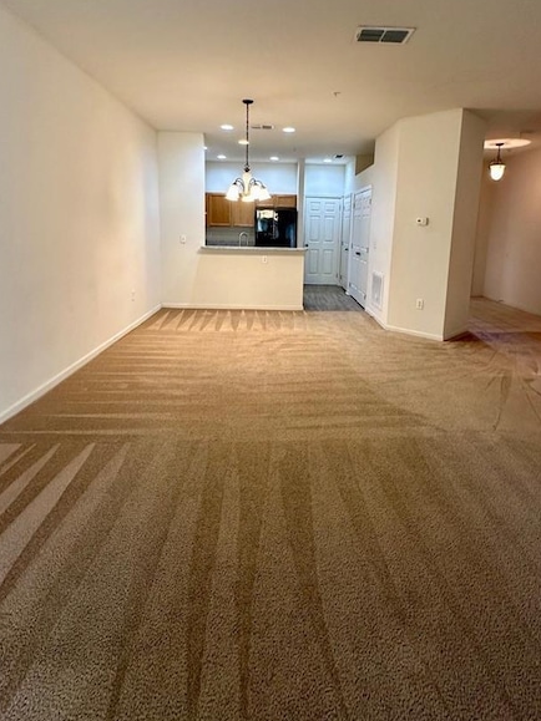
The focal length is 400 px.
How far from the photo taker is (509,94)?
348cm

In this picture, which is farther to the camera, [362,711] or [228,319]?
[228,319]

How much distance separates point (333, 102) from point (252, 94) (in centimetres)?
90

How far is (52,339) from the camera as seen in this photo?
3.40m

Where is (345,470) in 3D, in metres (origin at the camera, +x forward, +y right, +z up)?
(2.45, 0.45, -0.60)

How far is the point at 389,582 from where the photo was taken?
1.76 m

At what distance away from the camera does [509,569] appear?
181 centimetres

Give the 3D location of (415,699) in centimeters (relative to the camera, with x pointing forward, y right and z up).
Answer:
(138, 44, -99)

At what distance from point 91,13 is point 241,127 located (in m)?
3.24

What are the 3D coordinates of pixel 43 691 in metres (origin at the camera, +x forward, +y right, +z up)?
(1.41, -0.67, -0.95)

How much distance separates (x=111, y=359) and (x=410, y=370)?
9.81 feet

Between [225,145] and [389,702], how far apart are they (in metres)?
7.18

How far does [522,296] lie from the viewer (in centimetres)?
669

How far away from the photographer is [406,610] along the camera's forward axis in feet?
5.39

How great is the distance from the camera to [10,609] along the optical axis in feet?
5.45

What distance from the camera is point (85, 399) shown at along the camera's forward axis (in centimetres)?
328

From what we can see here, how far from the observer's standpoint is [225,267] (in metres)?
6.40

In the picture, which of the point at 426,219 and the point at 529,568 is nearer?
the point at 529,568

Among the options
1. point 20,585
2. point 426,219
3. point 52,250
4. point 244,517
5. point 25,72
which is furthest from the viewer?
point 426,219

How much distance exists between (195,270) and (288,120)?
2744 mm

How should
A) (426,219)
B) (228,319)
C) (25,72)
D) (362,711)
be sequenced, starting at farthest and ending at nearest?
(228,319), (426,219), (25,72), (362,711)

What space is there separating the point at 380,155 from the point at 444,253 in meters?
1.99

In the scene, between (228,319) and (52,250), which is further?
(228,319)
